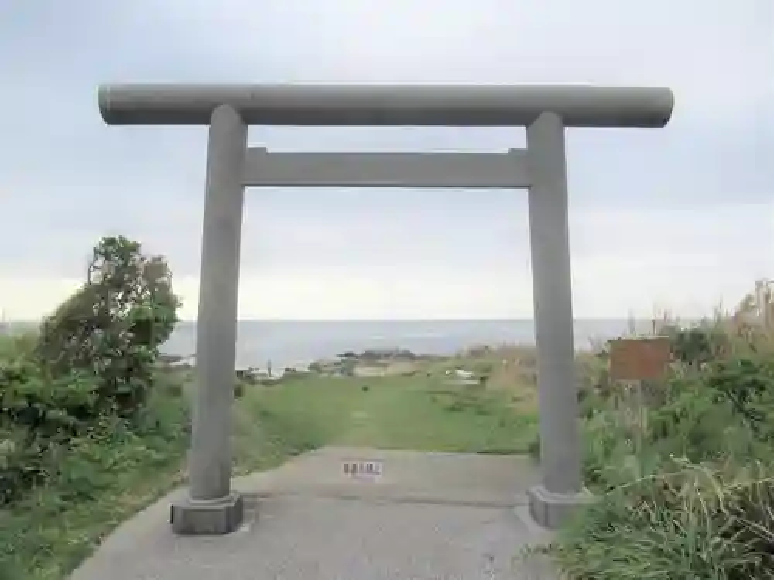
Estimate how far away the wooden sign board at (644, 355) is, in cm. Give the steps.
Opposite edges: (609, 358), (670, 358)
True size ≈ 37.7 cm
Size in the image = 670 - 609 = 61 px
Focal length ≈ 620 px
Depth = focal length · true size / size in the image = 620 · 37.7 / 61 = 383.2 cm
